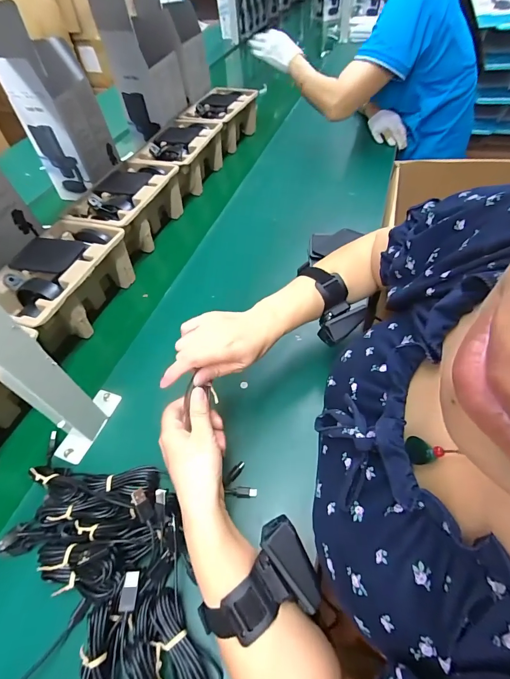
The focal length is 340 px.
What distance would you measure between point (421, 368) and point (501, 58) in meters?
1.47

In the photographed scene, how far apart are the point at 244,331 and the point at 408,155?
0.85 m

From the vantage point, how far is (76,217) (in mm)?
613

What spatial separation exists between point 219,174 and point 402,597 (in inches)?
35.53

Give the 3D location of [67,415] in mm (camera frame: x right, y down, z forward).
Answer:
(-217, 87, 400)

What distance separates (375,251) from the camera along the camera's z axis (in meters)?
0.43

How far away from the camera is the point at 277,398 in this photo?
1.569ft

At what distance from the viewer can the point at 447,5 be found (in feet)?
2.30

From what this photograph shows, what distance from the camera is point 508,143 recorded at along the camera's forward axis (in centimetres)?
131.3

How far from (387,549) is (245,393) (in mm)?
287

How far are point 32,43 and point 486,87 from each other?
1.41 meters

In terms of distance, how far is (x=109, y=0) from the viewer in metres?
0.73

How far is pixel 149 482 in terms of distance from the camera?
1.379 ft

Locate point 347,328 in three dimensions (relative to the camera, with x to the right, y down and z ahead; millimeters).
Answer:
(116, -15, 430)

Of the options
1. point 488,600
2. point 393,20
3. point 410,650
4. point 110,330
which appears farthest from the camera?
point 393,20

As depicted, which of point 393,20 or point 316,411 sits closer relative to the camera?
point 316,411

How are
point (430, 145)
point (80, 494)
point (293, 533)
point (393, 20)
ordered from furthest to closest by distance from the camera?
point (430, 145), point (393, 20), point (80, 494), point (293, 533)

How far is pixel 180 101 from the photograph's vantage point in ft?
2.85

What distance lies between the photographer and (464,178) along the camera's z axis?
2.405ft

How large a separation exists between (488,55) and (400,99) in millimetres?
588

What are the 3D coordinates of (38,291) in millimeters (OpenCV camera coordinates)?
(-333, -75, 520)

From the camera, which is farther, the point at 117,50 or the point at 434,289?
the point at 117,50

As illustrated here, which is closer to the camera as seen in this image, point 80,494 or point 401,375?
point 401,375
